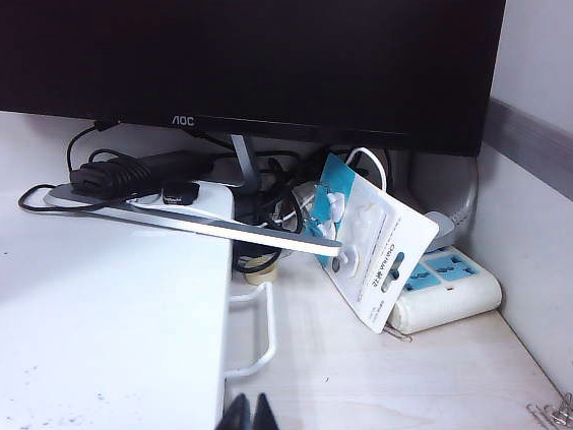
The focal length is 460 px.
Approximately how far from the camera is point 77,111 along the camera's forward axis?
494 millimetres

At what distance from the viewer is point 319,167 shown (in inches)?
21.76

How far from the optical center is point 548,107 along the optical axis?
1.123 ft

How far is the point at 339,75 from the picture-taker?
396 mm

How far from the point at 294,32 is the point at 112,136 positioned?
29.9 centimetres

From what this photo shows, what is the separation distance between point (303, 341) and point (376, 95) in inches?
8.45

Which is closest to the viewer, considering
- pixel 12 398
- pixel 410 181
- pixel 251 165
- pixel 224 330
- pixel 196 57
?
pixel 12 398

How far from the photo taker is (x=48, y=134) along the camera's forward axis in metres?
0.581

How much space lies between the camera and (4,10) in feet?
1.542

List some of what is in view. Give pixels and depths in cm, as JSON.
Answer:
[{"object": "power strip", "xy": [447, 283], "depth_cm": 38.8}, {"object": "blue-and-white package", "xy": [366, 243], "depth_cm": 40.2}]

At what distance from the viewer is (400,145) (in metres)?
0.404

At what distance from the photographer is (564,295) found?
32.3cm

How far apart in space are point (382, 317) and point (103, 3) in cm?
37.8

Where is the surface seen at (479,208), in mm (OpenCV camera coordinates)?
(184, -6, 440)

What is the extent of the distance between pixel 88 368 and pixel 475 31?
35.8 cm

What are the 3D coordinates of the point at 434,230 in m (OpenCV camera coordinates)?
(0.114, 0.012, 0.354)

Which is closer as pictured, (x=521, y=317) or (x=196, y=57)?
(x=521, y=317)

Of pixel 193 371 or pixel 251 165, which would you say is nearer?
pixel 193 371
